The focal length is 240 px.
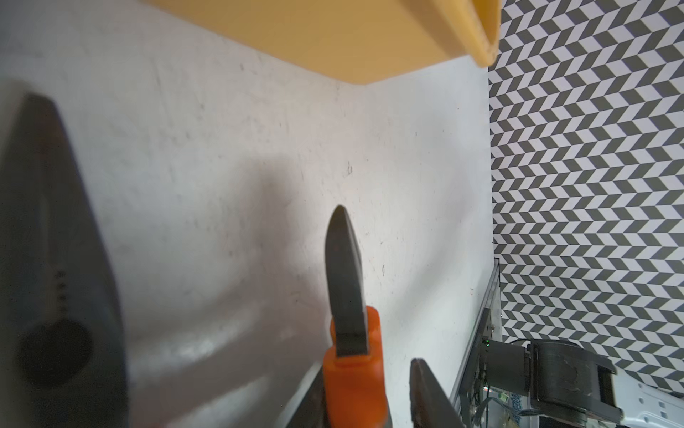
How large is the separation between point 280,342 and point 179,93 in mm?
81

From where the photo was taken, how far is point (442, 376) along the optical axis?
0.27 meters

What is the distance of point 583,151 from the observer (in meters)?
0.47

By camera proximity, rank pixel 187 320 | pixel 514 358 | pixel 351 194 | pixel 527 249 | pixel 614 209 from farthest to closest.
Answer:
1. pixel 527 249
2. pixel 614 209
3. pixel 514 358
4. pixel 351 194
5. pixel 187 320

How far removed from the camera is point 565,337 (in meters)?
0.55

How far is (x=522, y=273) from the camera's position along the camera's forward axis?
22.49 inches

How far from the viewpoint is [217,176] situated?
0.07 m

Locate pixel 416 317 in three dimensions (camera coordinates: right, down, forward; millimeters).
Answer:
(50, 73, 203)

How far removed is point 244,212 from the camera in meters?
0.08

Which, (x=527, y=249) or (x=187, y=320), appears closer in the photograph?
(x=187, y=320)

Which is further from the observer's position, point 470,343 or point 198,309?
point 470,343

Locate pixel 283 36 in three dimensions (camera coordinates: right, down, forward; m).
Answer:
(-0.023, -0.053, 0.072)

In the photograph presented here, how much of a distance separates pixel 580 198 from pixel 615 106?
0.16 metres

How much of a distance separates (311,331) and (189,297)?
2.01 inches

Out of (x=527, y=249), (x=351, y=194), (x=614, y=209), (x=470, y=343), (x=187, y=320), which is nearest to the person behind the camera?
(x=187, y=320)

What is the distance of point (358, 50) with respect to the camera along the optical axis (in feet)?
0.28

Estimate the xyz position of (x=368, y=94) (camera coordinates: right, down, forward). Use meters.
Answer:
(0.007, -0.072, 0.141)

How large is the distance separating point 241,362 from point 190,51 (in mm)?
86

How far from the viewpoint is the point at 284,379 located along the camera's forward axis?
91mm

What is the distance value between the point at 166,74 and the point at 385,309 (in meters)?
0.15

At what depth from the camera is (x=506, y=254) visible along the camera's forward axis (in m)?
0.58

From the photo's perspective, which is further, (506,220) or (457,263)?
(506,220)

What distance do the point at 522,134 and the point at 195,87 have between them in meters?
0.63
